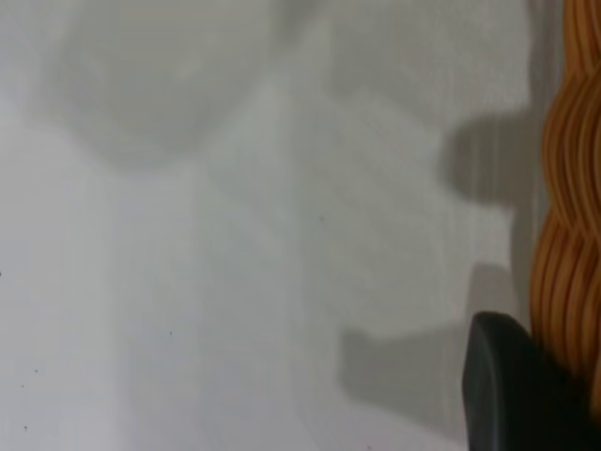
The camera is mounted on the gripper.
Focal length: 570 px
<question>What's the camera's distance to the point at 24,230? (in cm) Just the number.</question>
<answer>26.2</answer>
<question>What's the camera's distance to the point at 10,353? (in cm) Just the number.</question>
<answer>27.5</answer>
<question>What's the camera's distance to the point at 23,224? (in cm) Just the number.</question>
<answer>26.2</answer>
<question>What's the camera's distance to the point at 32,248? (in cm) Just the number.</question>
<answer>26.2</answer>
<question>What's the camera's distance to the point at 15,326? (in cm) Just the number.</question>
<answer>27.2</answer>
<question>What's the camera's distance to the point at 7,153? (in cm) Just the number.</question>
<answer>26.1</answer>
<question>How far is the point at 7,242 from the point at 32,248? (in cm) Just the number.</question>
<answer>1.5</answer>
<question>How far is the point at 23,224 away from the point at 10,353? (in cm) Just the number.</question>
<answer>6.4</answer>
